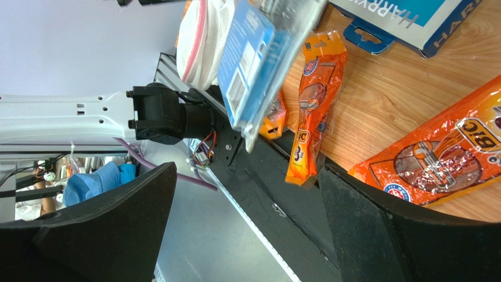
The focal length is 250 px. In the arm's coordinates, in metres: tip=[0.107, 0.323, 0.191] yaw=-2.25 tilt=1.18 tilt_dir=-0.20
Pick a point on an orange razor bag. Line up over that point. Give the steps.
Orange razor bag: at (439, 158)
Where the gripper would land: (366, 164)
Gap right in the picture ≈ 0.062 m
Gap up in the picture ≈ 0.005 m
Picture right, in the arm's axes = (cos(yaw), sin(yaw)) = (cos(-2.25), sin(-2.25)) = (-0.628, -0.778)
Picture up, in the arm's axes = (-sin(yaw), cos(yaw)) = (0.778, -0.628)
Move = gap right × picture right + gap up × picture up = 0.062 × (-0.628, -0.778) + 0.005 × (0.778, -0.628) = (-0.035, -0.051) m
New position = tip + move = (0.107, 0.323) + (-0.035, -0.051) = (0.072, 0.272) m
Distance to move = √((-0.035)² + (-0.051)²) = 0.062 m
Lined up to begin with (within 0.02 m)? 0.062 ≥ 0.02, so no
